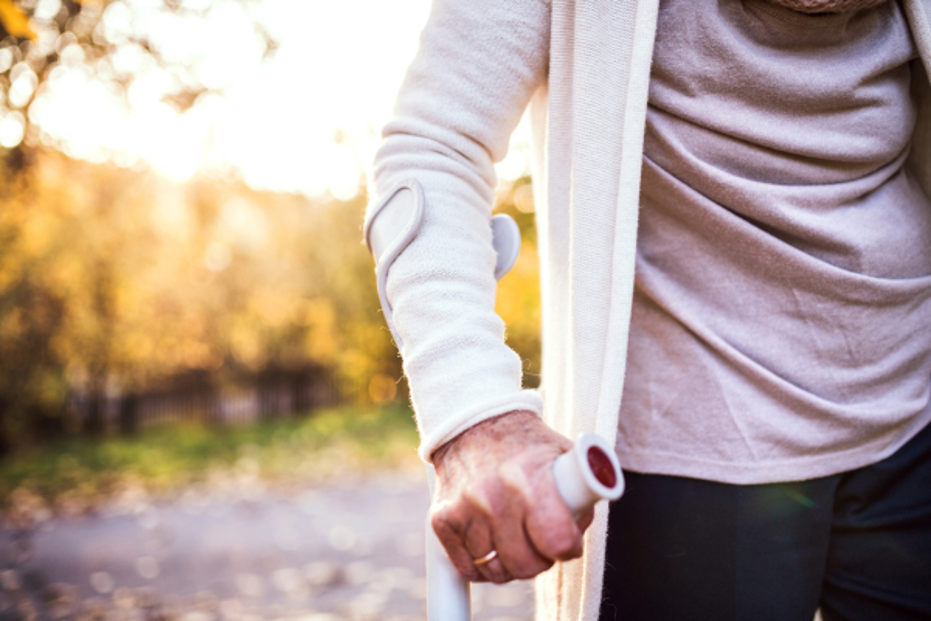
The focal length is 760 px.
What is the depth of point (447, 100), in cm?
52.0
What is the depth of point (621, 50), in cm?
50.4
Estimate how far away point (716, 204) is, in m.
0.54
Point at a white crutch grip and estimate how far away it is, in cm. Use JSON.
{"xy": [571, 486], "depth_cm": 38.5}
